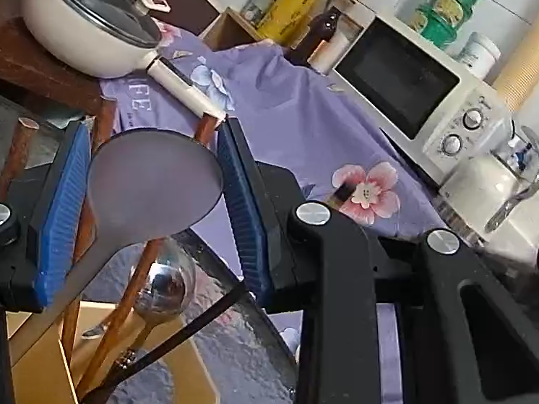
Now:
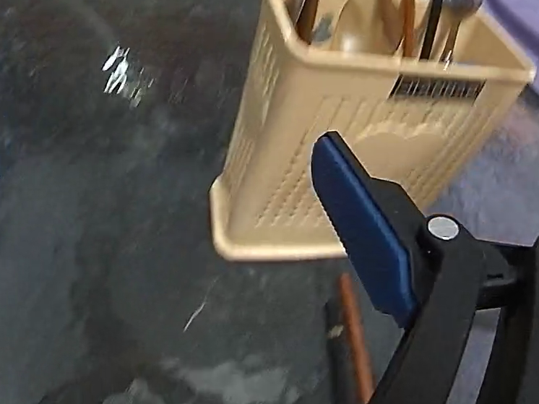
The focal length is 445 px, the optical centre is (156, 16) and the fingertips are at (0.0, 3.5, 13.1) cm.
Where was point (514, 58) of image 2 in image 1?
[207, 391]
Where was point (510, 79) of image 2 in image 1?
out of view
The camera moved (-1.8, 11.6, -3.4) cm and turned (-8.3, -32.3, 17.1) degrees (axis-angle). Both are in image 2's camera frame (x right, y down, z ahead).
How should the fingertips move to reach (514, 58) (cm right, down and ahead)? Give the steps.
Match in image 1: (207, 391)
Lens distortion: too large to triangulate
Estimated depth ≈ 17.7 cm
Right of the camera ≈ 18.9 cm
Down from the camera ≈ 2.2 cm
From the fingertips = (right, down, depth) - fingertips = (18.9, 2.2, 17.7) - (0.0, 3.5, 13.1) = (18.9, -1.3, 4.6) cm
Would the fingertips close on that exact spot? no
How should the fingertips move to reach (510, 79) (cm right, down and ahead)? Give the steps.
Match in image 1: out of view, so can't triangulate
Estimated depth ≈ 15.9 cm
Right of the camera ≈ 16.8 cm
Down from the camera ≈ 3.0 cm
From the fingertips = (right, down, depth) - fingertips = (16.8, 3.0, 15.9) - (0.0, 3.5, 13.1) = (16.8, -0.5, 2.8) cm
Would the fingertips close on that exact spot? no
